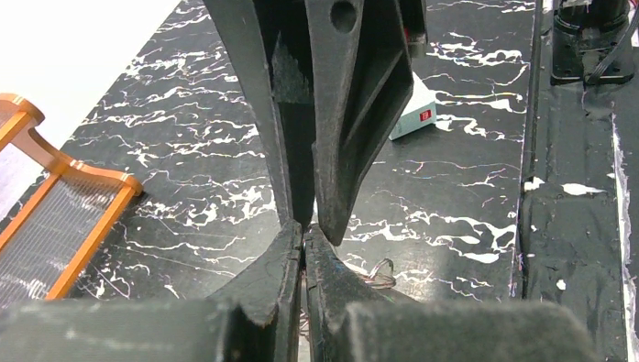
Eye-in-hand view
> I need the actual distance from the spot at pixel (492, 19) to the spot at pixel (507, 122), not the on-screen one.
~17.8 centimetres
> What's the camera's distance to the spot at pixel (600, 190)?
~33.6 centimetres
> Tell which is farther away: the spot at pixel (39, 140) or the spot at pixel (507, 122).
the spot at pixel (39, 140)
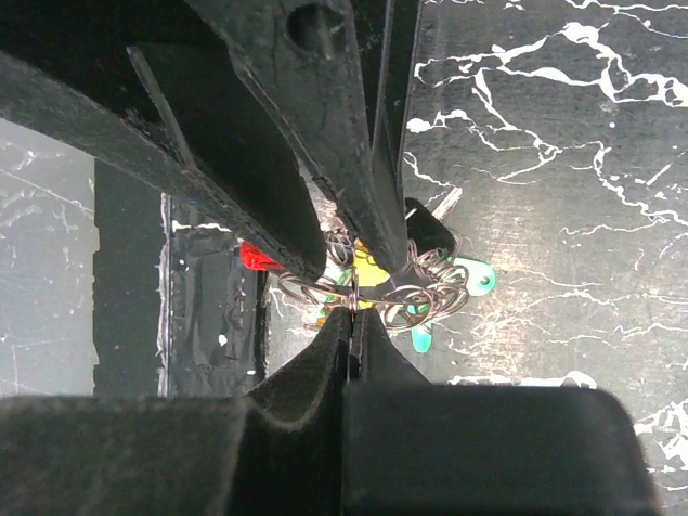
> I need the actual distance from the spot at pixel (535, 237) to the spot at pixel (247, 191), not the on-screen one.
~22.5 centimetres
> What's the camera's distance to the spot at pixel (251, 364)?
~32.8 centimetres
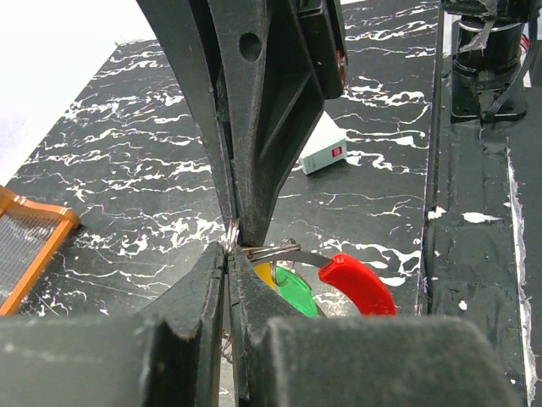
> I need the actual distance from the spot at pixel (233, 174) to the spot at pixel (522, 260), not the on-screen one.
~29.3 centimetres
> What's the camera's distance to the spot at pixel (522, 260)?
~32.6 centimetres
